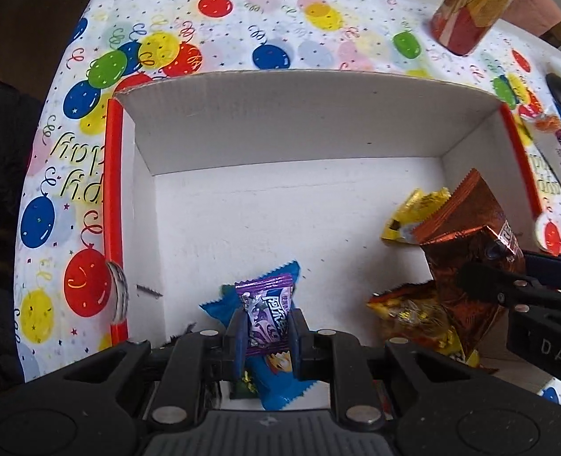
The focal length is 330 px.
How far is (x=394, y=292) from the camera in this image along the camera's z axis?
217 mm

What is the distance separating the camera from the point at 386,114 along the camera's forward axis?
0.737 feet

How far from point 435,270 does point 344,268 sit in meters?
0.09

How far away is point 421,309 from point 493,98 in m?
0.17

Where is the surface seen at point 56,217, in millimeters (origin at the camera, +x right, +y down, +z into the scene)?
(-189, -10, 234)

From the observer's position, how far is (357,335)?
0.815 feet

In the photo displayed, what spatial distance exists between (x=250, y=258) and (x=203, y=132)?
0.330 ft

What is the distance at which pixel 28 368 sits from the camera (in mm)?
198

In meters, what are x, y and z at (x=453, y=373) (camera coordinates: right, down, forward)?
(0.046, 0.038, 0.073)

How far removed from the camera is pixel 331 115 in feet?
0.72

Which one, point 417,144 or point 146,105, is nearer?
point 146,105

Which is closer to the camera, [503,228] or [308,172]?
[503,228]

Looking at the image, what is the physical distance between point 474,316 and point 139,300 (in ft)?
0.62

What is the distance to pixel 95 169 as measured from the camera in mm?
251

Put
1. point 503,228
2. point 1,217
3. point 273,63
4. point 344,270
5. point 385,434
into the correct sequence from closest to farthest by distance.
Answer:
point 385,434
point 503,228
point 344,270
point 273,63
point 1,217

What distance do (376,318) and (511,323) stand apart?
0.15 m

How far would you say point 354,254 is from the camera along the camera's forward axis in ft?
0.87

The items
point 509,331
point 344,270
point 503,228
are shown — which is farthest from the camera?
point 344,270

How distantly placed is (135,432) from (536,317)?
135 mm

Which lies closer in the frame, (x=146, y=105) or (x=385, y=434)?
(x=385, y=434)

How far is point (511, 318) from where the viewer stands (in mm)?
108

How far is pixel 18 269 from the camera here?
21.7cm

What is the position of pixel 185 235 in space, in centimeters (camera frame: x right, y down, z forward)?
(-7.3, 0.5, 24.9)
